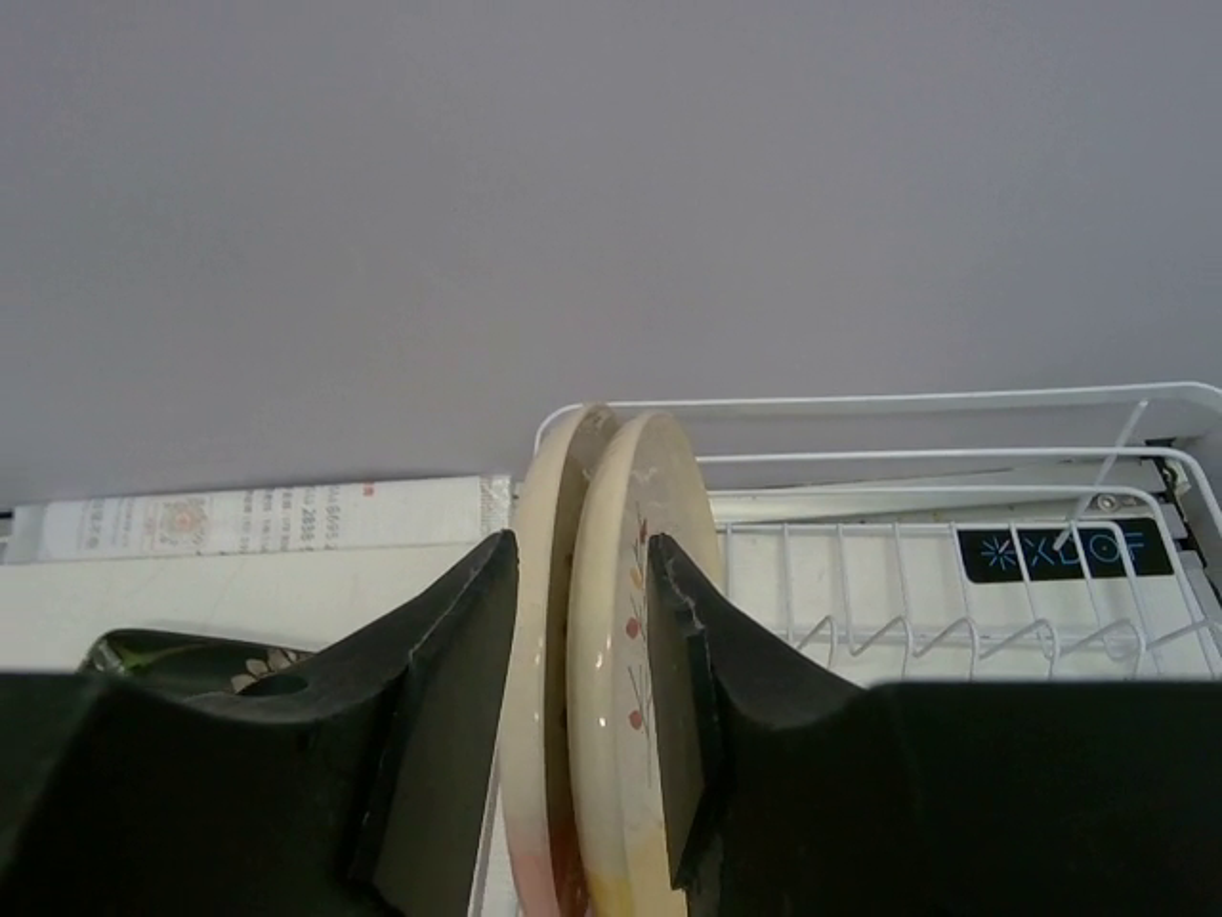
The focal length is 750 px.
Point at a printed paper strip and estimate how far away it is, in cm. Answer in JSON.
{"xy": [249, 520], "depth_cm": 46.6}
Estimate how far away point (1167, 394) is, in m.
0.33
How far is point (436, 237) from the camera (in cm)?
29.7
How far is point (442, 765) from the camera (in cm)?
8.8
